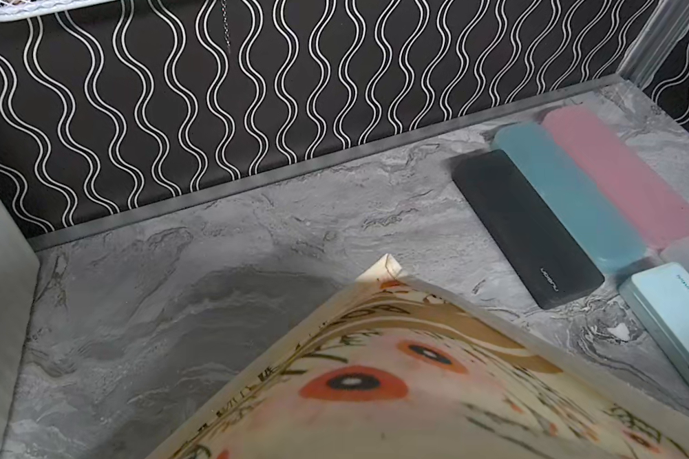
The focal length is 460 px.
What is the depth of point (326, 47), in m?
0.521
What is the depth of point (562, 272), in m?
0.516
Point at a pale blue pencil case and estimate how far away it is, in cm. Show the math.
Position in the image: (579, 205)
Edge pixels: (511, 125), (632, 267)
Span in the image = √((632 - 511)² + (267 - 125)²) = 187 px
Actual span ≈ 22.2 cm
Depth = focal length × actual span / span in the image = 460 × 22.2 / 187 = 54.6 cm
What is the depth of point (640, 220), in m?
0.550
